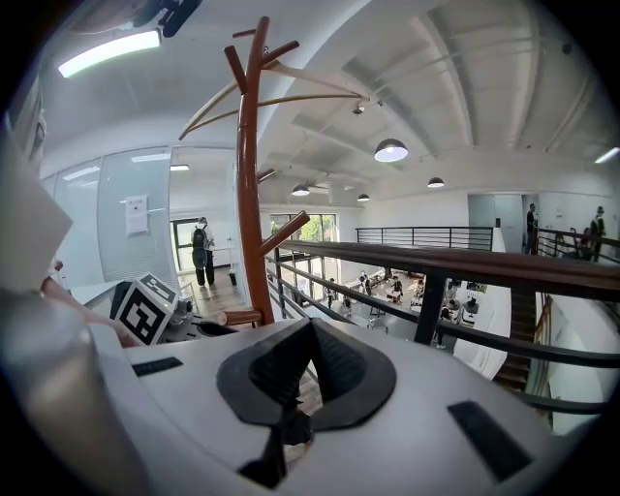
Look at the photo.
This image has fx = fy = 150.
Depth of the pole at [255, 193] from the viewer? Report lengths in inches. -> The depth is 8.0 inches.
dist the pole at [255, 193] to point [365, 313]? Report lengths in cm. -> Close to 495.1 centimetres.
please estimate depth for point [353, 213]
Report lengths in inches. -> Roughly 254.5 inches from the viewpoint.
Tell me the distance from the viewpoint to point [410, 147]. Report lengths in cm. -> It's about 331.1 centimetres away.
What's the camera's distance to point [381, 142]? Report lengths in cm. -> 178.5 centimetres or so.
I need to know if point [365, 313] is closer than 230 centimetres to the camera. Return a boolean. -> false
